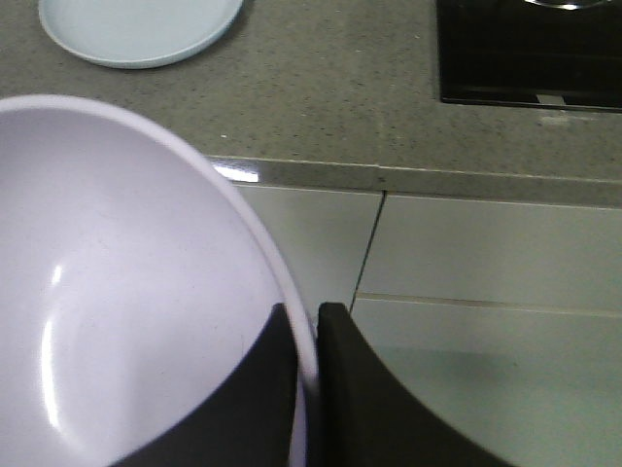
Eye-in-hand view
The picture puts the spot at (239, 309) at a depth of 14.5 cm.
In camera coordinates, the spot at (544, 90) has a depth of 51.6 cm.
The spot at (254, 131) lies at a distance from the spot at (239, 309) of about 34.6 cm.
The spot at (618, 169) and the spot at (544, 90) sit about 12.0 cm from each other.
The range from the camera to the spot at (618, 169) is 44.4 cm.
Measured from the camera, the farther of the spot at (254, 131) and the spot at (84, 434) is the spot at (254, 131).
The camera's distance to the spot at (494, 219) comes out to 53.7 cm.
